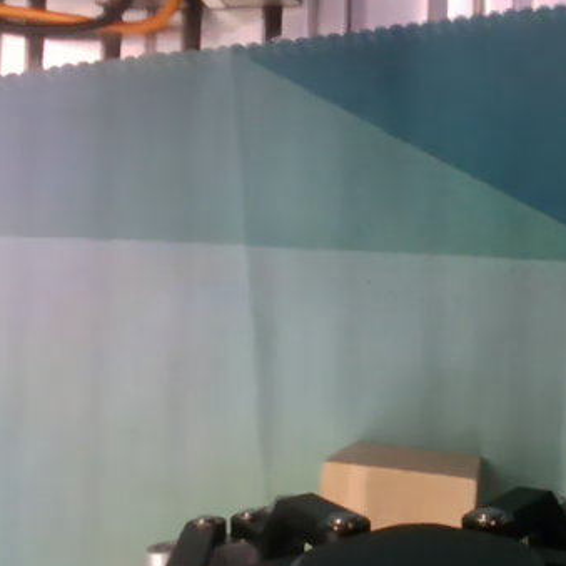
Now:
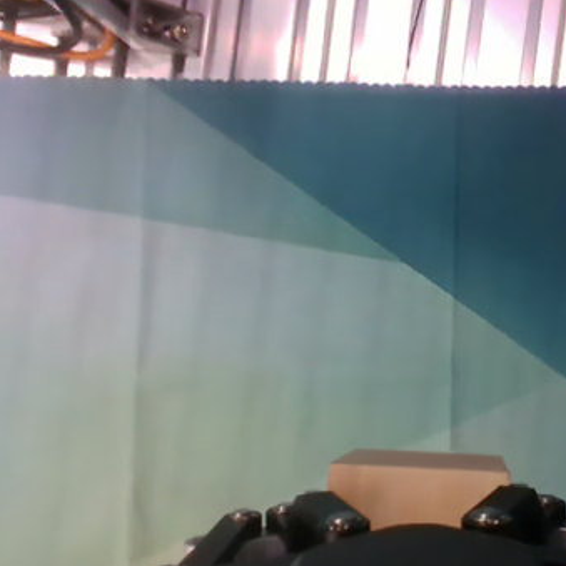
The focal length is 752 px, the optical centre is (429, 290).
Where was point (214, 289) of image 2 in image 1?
[354, 335]
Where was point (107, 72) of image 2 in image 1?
[176, 45]
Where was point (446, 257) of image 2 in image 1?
out of view
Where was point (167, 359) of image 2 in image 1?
[296, 448]
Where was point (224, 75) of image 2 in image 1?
[340, 27]
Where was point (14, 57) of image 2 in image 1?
[47, 42]
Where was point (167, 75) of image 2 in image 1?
[259, 38]
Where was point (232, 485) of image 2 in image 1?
out of view
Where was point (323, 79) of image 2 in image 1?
[481, 10]
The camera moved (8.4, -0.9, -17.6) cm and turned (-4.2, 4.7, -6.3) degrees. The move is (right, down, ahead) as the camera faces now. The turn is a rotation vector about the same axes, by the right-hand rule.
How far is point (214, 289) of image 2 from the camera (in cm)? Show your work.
Match in image 1: (354, 335)
Lens distortion: small
Without the rotation = (354, 335) rotated by (4.2, -4.7, 6.3) degrees = (290, 268)
Disparity in x = 290 − 214 = 76 px
Pixels from centre = 290 − 429 = -139 px
Depth = (focal length × move right − pixels from centre × move ahead) / disparity = (752 × 8.4 − (-139) × (-17.6)) / 76 = (6316.8 − 2446.4) / 76 = 3870.4 / 76 = 50.9 cm
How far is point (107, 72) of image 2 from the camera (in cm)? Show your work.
Match in image 1: (176, 45)
Lens distortion: small
Without the rotation = (176, 45) rotated by (4.2, -4.7, 6.3) degrees = (130, -58)
Disparity in y = -58 − 72 = -130 px
Pixels from centre = -58 − 290 = -348 px
Depth = (focal length × move down − pixels from centre × move ahead) / disparity = (752 × (-0.9) − (-348) × (-17.6)) / (-130) = (-676.8 − 6124.8) / (-130) = -6801.6 / (-130) = 52.3 cm
